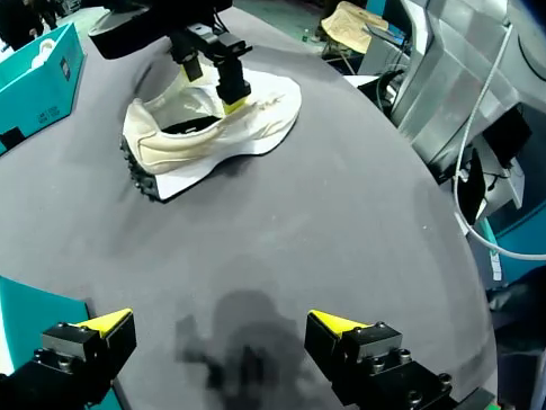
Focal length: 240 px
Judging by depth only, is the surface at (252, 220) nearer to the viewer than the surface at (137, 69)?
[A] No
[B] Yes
[B]
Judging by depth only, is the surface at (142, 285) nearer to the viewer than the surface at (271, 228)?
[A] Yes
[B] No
[A]
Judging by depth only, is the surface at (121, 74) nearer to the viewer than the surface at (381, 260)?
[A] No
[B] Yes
[A]
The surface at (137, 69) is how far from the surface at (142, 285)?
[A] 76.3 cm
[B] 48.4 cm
[B]
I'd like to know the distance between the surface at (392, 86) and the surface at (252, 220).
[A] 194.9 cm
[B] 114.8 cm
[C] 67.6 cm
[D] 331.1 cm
[B]
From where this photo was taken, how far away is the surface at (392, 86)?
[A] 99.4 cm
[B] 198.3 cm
[A]
